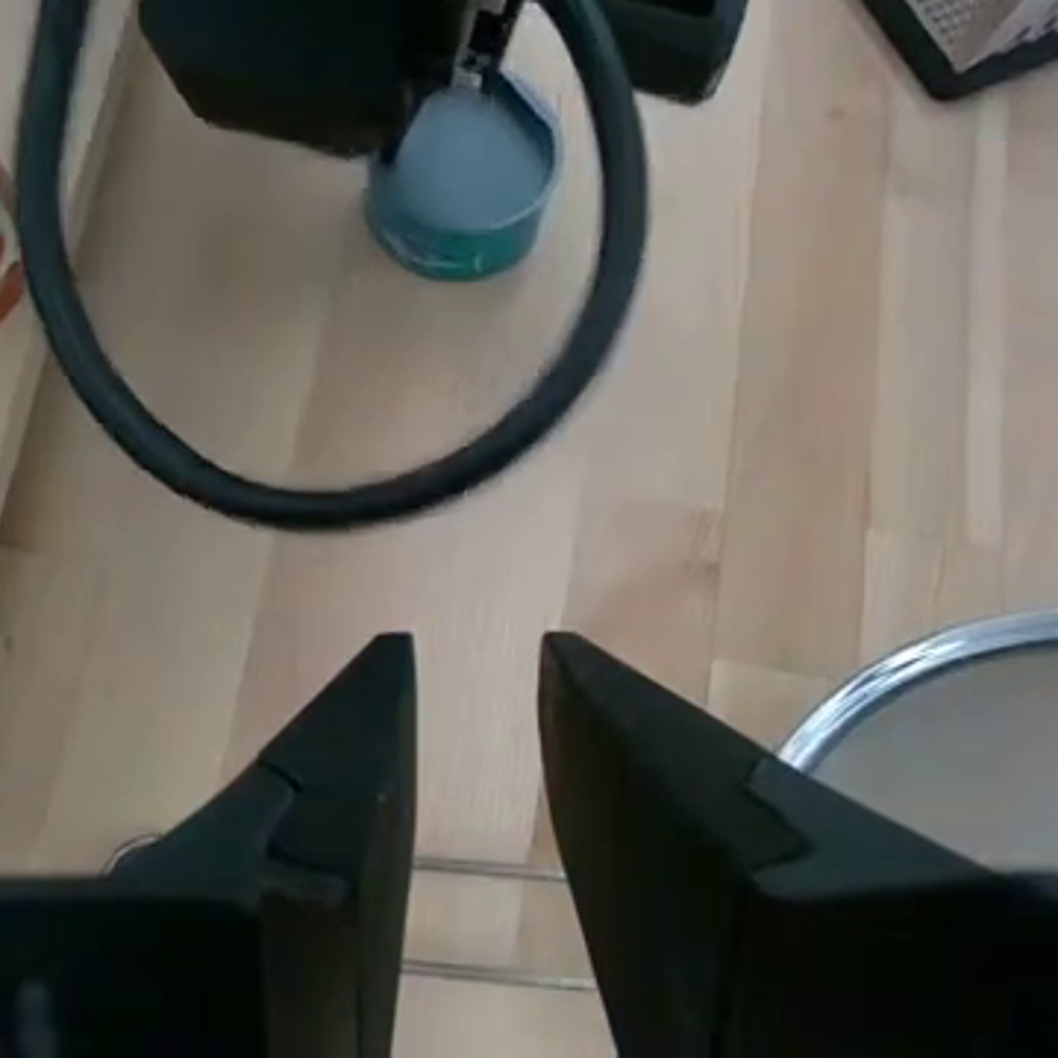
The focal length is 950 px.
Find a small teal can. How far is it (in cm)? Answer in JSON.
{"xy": [459, 195], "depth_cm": 29.7}
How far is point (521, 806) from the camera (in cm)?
27.8
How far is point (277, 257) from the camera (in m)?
0.323
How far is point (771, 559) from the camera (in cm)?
30.3
